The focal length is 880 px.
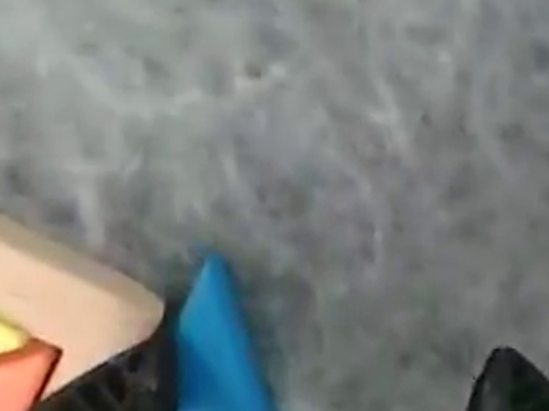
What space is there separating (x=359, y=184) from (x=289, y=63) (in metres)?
0.02

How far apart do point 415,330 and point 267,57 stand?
0.04m

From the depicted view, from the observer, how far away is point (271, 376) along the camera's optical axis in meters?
0.13

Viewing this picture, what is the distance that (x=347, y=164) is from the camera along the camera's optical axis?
0.393ft

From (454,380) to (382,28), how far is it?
0.168ft

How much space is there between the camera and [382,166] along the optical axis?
0.12m

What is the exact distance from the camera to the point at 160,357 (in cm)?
11.4

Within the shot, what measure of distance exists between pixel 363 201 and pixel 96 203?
36mm

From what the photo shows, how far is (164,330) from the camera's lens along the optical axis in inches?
4.71

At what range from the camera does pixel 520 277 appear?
125 millimetres

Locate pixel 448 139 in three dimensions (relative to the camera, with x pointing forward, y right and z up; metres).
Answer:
(0.120, 0.023, 0.009)

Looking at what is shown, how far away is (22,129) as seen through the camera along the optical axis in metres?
0.12

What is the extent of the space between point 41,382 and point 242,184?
0.04 metres

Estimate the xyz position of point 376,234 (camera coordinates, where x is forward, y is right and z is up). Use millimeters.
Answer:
(123, 14, -4)

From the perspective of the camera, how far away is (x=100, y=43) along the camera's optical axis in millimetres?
114

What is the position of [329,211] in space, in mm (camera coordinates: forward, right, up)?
(121, 8, -1)

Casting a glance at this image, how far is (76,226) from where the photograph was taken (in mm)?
120
